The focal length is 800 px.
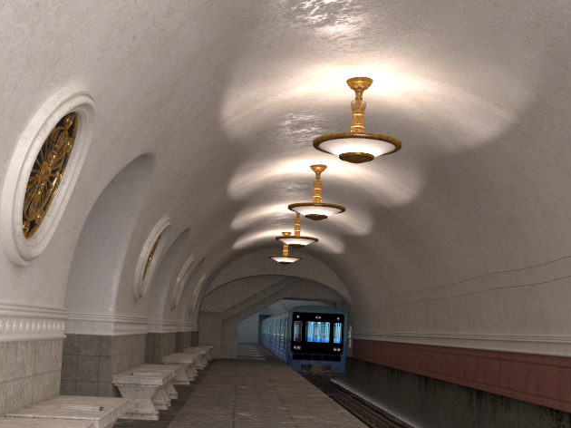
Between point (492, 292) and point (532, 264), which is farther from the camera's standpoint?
point (492, 292)

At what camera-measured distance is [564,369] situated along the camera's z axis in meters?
10.1

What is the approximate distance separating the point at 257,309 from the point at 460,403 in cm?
1608

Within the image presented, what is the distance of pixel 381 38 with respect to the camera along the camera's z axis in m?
7.98

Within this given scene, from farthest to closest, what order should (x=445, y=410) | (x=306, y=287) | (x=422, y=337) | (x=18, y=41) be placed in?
(x=306, y=287)
(x=422, y=337)
(x=445, y=410)
(x=18, y=41)

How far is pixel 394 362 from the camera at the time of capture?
2093 cm

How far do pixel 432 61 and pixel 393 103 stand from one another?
165 centimetres

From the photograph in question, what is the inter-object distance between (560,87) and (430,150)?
3697mm

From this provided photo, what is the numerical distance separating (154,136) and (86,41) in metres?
2.91

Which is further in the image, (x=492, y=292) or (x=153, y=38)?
(x=492, y=292)

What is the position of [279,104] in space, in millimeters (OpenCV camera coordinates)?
(-72, -1316, 9818)

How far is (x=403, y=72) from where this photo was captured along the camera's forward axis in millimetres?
8878

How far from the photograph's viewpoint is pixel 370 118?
35.5 feet

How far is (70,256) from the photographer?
669 cm

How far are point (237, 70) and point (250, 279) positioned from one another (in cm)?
2147

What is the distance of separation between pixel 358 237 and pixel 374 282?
288 cm

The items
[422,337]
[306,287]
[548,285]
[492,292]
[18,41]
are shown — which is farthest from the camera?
[306,287]

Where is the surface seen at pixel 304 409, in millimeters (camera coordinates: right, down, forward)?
(272, 2849, 11590)

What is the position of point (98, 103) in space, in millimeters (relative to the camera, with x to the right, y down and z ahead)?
(-1330, -780, 5742)

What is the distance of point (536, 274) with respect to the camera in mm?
10872

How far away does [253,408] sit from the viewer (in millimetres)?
11351

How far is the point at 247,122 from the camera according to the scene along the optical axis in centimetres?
1006
